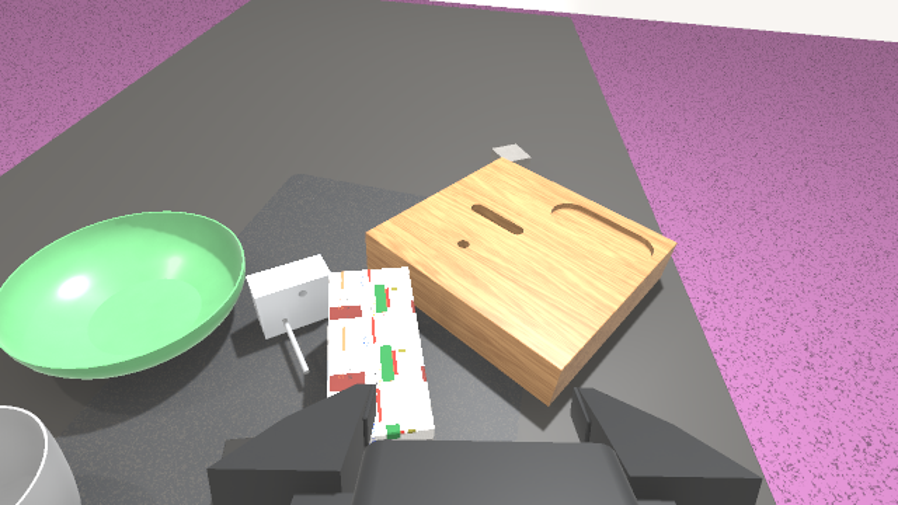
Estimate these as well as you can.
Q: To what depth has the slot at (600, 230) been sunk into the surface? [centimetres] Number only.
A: 0.6
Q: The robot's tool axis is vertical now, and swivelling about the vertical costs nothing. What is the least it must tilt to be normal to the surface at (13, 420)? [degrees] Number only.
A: 86
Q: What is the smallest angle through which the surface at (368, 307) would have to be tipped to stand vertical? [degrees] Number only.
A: 90
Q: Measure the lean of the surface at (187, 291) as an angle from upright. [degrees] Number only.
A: 88
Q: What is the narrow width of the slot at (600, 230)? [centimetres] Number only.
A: 4.4
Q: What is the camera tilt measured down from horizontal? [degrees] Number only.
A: 41
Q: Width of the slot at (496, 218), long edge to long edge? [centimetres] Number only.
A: 1.4
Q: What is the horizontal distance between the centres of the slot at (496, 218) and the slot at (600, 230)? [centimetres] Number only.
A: 9.9
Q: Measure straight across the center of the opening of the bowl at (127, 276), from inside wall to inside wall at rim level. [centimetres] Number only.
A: 16.8
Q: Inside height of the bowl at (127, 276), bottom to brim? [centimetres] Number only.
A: 4.3
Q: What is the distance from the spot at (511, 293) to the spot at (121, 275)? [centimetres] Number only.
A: 34.2
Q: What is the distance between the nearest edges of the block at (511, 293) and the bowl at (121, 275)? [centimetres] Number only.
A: 10.3
